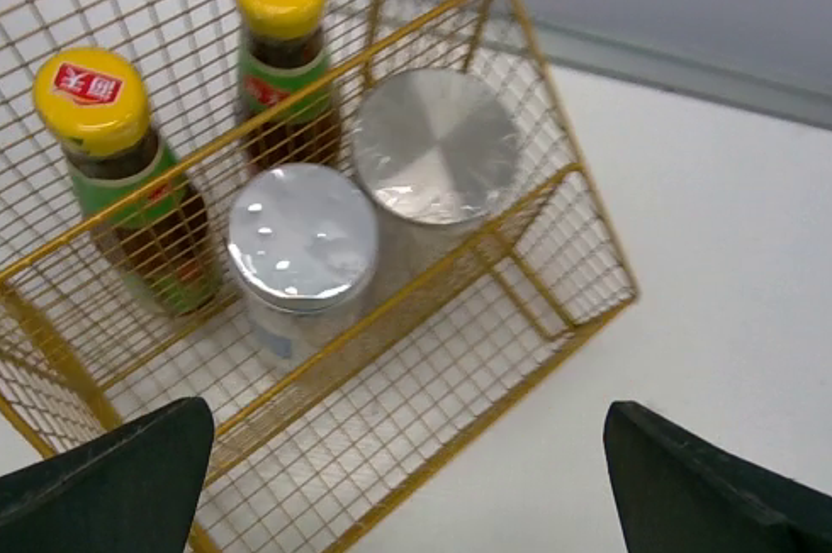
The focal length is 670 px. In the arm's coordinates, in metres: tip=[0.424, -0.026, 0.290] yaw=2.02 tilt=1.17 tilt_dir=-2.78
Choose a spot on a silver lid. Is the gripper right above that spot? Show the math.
Silver lid: at (433, 134)
Going straight down, the gripper lands at: (330, 482)
Gap right in the picture ≈ 0.021 m
Gap up in the picture ≈ 0.122 m
Picture right, in the arm's axes = (cos(yaw), sin(yaw)) = (cos(2.02), sin(2.02)) = (-0.434, 0.901)
Picture up, in the arm's axes = (-sin(yaw), cos(yaw)) = (-0.901, -0.434)
Move = gap right × picture right + gap up × picture up = 0.021 × (-0.434, 0.901) + 0.122 × (-0.901, -0.434) = (-0.119, -0.034) m
Target = tip + move = (0.424, -0.026) + (-0.119, -0.034) = (0.305, -0.060) m
Distance to move = √((-0.119)² + (-0.034)²) = 0.124 m
Lined up (within 0.02 m)? 0.124 ≥ 0.02, so no
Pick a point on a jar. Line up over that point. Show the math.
Jar: at (90, 97)
Going straight down, the gripper lands at: (330, 482)
Gap right in the picture ≈ -0.092 m
Gap up in the picture ≈ 0.100 m
Picture right, in the arm's axes = (cos(yaw), sin(yaw)) = (cos(2.02), sin(2.02)) = (-0.434, 0.901)
Picture up, in the arm's axes = (-sin(yaw), cos(yaw)) = (-0.901, -0.434)
Move = gap right × picture right + gap up × picture up = -0.092 × (-0.434, 0.901) + 0.100 × (-0.901, -0.434) = (-0.050, -0.126) m
Target = tip + move = (0.424, -0.026) + (-0.050, -0.126) = (0.374, -0.152) m
Distance to move = √((-0.050)² + (-0.126)²) = 0.136 m
Already lined up (within 0.02 m)? 0.136 ≥ 0.02, so no
